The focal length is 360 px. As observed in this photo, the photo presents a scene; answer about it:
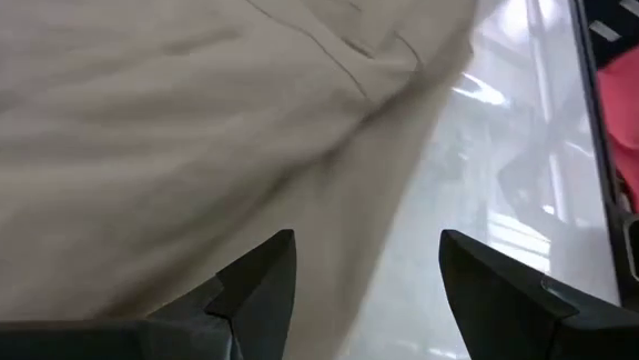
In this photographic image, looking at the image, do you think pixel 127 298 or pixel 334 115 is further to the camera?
pixel 334 115

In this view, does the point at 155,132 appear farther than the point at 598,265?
No

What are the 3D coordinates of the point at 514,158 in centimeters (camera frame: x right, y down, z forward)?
(13.4, -1.5, 24.0)

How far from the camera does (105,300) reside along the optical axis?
0.122 metres

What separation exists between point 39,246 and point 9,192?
20mm

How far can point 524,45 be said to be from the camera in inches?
11.90

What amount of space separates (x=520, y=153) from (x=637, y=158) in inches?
95.02

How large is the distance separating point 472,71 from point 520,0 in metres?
0.139

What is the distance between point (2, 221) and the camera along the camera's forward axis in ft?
0.383

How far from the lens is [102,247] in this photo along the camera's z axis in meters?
0.126

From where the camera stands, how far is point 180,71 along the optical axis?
16.5cm

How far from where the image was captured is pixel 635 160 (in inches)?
77.87

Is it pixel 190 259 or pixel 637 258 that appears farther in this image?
pixel 637 258

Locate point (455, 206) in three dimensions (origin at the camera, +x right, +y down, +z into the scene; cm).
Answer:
(7.9, 1.5, 20.6)

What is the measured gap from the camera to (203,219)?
14.3 centimetres

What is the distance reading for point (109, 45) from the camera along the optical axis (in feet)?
0.528

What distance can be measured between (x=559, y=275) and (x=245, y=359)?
22.9 centimetres

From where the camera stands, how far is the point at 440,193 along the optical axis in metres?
0.205

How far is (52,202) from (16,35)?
76 mm

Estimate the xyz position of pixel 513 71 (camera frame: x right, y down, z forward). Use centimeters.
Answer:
(15.4, -8.6, 28.0)

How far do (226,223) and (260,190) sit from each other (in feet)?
0.065
